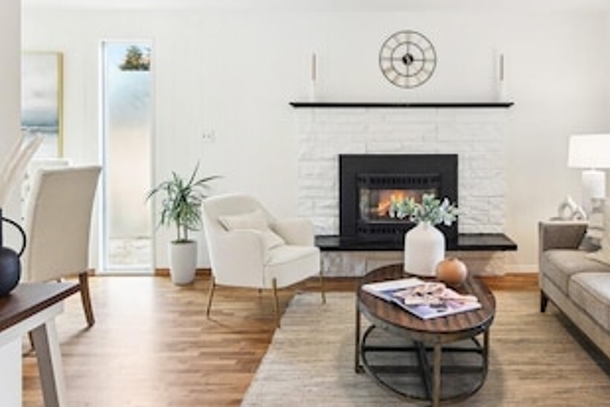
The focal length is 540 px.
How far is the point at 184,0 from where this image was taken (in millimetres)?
4601

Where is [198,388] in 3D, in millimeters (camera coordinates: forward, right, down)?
(3056, -508, 924)

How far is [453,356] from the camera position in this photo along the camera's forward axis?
318 centimetres

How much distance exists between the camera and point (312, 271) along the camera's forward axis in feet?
13.6

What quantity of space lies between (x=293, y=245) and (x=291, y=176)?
3.23 feet

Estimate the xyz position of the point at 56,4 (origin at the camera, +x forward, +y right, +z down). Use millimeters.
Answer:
(4884, -2102, -1754)

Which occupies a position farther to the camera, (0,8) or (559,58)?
(559,58)

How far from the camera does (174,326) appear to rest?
156 inches

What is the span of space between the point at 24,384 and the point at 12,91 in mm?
1640

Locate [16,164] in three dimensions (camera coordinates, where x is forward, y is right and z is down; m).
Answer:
(2.11, -1.00, -0.16)

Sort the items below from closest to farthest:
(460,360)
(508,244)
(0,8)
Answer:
(0,8)
(460,360)
(508,244)

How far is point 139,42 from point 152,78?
360mm

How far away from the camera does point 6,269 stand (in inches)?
81.5

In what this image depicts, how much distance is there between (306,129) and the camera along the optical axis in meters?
4.88

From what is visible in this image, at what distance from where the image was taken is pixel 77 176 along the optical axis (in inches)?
148

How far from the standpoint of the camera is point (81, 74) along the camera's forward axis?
5.19 metres

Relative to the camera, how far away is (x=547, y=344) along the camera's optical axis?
3.22 metres

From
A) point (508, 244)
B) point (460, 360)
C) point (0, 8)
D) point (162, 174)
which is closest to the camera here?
point (0, 8)

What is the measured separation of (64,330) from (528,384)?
9.84 ft

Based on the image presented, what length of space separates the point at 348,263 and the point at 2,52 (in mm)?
3235

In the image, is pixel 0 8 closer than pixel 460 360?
Yes

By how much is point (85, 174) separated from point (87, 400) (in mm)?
1452
